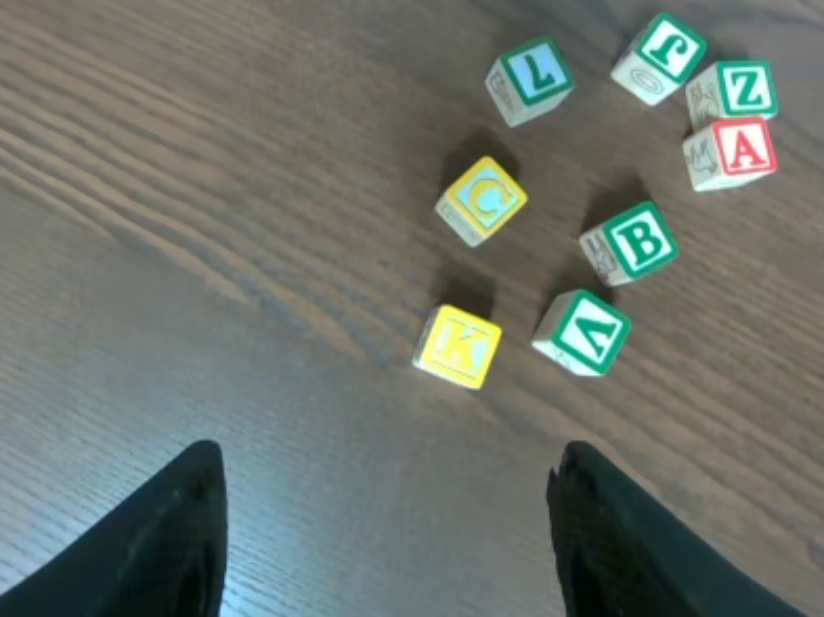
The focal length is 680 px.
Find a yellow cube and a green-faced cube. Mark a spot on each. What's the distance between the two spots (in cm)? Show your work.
Yellow cube: pixel (460, 336), depth ≈ 30.9 cm
Green-faced cube: pixel (531, 82), depth ≈ 33.4 cm
Offset across the image ≈ 12.7 cm
Depth offset = 33.4 − 30.9 = 2.5 cm
Straight-line distance = √(offset across the image² + depth offset²) = √(12.7² + 2.5²) = 12.9 cm
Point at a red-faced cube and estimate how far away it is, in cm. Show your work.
Location: (730, 152)
Edges: (721, 119), (737, 185)
Span in pixels = √((737 − 721)² + (185 − 119)²) = 68 px
True span ≈ 3.4 cm
Distance = focal length × true span / span in pixels = 680 × 3.4 / 68 = 34.0 cm
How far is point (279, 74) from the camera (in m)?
0.355
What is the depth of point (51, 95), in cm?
34.2
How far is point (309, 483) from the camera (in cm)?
32.1
